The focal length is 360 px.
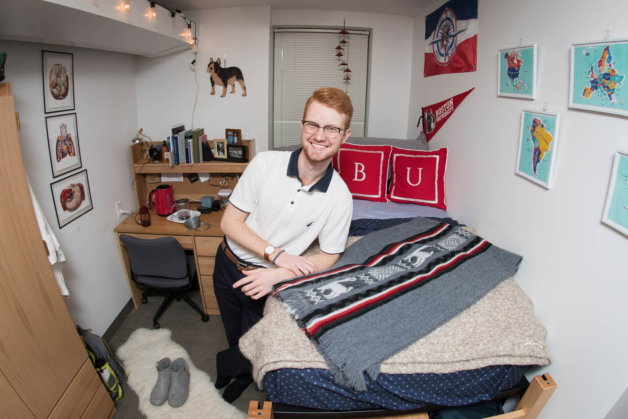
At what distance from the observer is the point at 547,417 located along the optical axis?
136 cm

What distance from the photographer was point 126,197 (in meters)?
2.76

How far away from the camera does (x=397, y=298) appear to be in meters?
1.35

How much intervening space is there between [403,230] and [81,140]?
6.60 ft

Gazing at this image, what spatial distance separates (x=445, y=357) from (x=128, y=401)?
1.82 m

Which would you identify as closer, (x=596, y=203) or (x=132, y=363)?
(x=596, y=203)

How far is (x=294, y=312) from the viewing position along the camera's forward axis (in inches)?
50.0

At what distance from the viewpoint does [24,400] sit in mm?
1387

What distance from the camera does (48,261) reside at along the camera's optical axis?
60.5 inches

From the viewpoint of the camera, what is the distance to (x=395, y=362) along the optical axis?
1142 millimetres

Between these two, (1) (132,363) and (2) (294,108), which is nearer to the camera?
(1) (132,363)

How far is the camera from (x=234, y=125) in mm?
2980

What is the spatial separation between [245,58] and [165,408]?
2.46 m

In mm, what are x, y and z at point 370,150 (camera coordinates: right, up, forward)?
(383, 403, 2443)

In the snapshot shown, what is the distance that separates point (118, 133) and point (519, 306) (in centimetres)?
271

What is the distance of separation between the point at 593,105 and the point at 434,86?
142cm

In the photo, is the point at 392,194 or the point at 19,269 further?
the point at 392,194

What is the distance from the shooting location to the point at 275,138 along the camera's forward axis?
127 inches

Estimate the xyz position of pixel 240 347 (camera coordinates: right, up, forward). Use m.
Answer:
(-0.27, -0.51, 1.33)

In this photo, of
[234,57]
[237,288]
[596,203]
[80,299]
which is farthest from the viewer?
[234,57]

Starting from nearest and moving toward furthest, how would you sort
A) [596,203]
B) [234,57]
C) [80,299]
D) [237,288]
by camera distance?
[596,203], [237,288], [80,299], [234,57]

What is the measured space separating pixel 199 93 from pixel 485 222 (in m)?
2.31

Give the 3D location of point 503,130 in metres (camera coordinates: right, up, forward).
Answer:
(0.90, 0.38, 1.71)
